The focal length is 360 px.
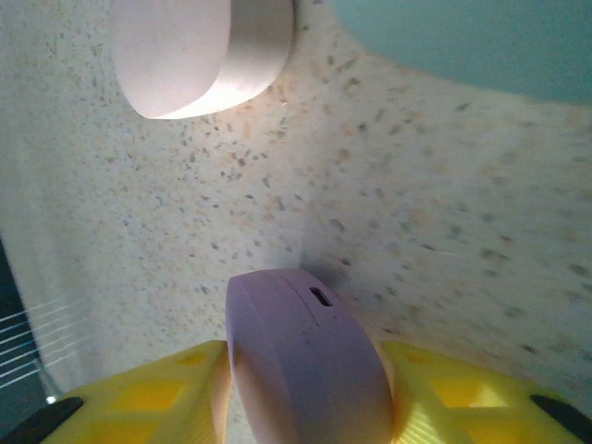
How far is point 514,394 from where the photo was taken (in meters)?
0.063

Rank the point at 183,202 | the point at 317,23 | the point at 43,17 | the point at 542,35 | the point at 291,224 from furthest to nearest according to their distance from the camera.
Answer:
the point at 43,17, the point at 183,202, the point at 291,224, the point at 317,23, the point at 542,35

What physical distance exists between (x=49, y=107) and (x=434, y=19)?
25.2 centimetres

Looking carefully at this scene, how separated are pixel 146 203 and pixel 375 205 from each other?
12.6 cm

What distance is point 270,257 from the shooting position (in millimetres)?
123

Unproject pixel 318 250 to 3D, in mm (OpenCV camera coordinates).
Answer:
(6, 7, 108)

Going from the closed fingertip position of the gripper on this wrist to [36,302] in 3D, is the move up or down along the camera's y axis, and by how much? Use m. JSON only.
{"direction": "down", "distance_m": 0.066}

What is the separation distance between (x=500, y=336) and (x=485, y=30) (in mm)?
62

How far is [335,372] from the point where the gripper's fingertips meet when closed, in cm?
2.4

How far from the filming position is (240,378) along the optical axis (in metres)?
0.096

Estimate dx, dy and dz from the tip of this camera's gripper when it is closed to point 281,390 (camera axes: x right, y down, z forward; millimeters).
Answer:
(-4, -2, -23)

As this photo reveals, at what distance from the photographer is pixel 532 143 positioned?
6.5 cm

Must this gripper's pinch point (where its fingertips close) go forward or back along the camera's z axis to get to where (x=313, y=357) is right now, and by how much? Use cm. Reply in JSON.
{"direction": "back", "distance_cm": 2.2}

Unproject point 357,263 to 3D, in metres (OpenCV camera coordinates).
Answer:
(0.016, 0.010, 0.100)

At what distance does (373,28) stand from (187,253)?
120 millimetres

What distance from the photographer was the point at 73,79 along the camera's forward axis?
0.640 ft

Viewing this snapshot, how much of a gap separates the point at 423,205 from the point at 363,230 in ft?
0.059

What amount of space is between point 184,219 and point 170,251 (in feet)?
0.082

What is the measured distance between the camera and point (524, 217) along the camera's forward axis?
6.9cm

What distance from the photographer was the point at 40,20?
204mm

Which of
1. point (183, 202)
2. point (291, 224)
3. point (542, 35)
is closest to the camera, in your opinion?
point (542, 35)

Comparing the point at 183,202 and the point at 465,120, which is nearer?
the point at 465,120

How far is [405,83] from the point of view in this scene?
0.078 metres

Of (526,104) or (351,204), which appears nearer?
(526,104)

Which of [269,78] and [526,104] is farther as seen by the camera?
[269,78]

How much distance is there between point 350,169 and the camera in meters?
0.093

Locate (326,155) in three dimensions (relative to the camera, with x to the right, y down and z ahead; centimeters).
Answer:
(0.8, -1.9, 9.7)
